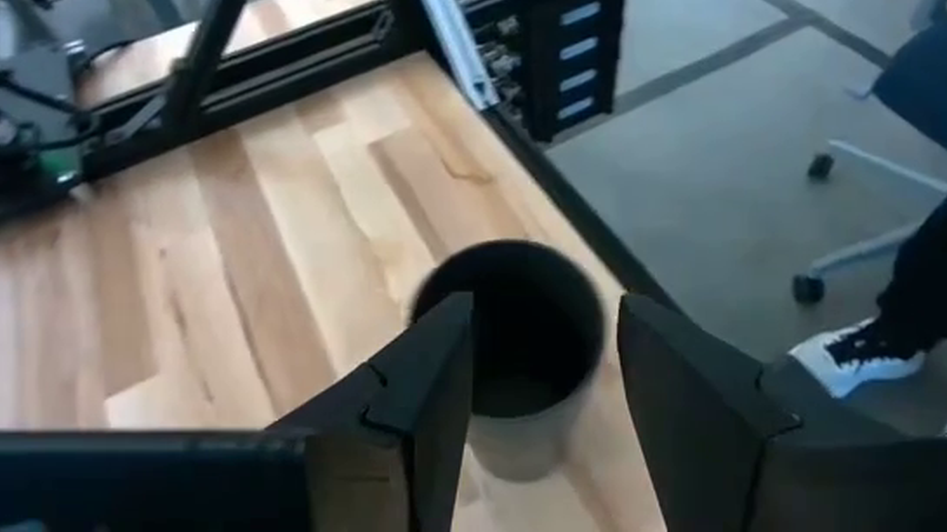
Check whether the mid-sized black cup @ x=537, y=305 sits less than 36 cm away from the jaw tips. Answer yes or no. yes
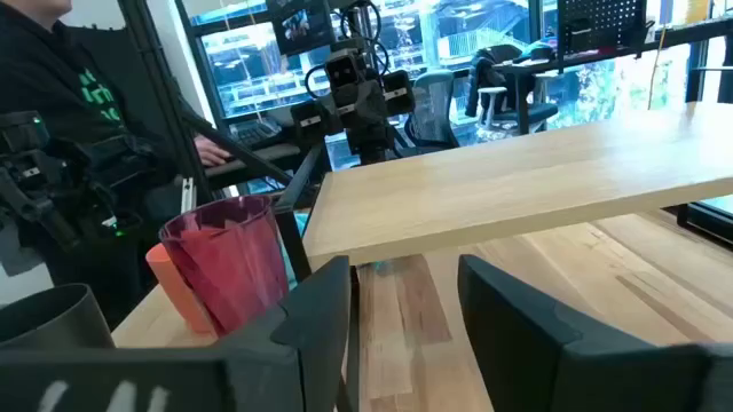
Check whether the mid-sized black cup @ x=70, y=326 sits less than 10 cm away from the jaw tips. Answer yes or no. no
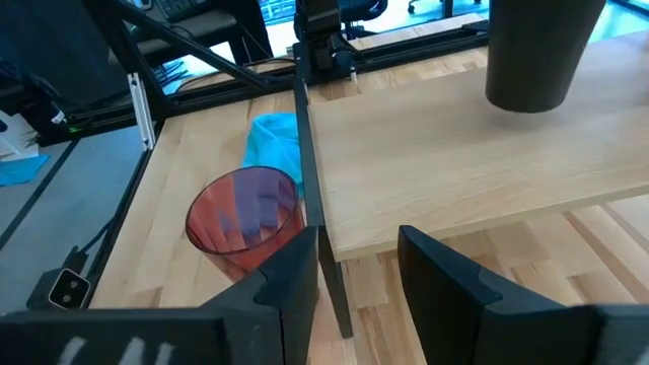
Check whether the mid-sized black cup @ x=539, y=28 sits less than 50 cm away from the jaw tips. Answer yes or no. yes
